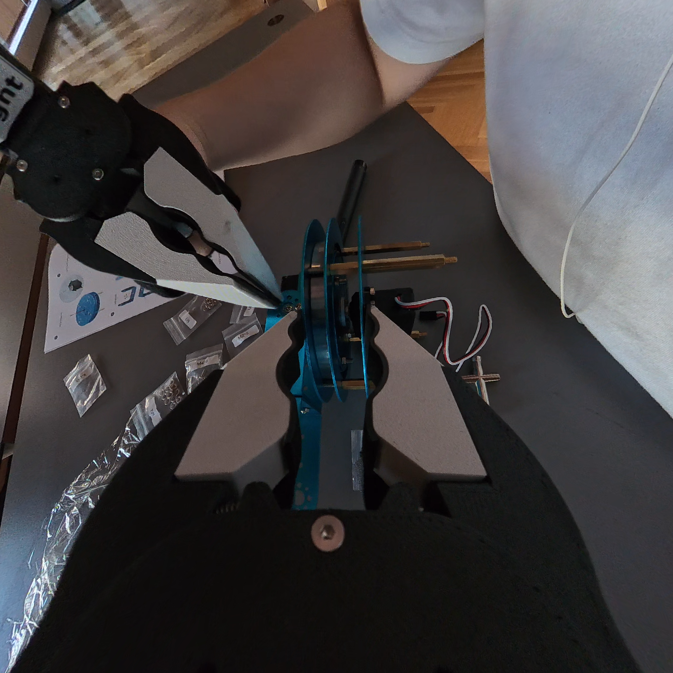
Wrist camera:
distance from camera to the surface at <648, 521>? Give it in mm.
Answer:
Roughly 159 mm from the viewpoint.
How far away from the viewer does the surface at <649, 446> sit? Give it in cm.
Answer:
About 17.1 cm from the camera.
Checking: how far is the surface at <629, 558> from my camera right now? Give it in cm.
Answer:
I'd estimate 15.6 cm.
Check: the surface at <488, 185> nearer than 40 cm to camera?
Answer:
Yes
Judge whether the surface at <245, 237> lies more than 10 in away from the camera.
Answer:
No
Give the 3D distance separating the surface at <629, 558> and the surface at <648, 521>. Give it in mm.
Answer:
Straight line: 24 mm.
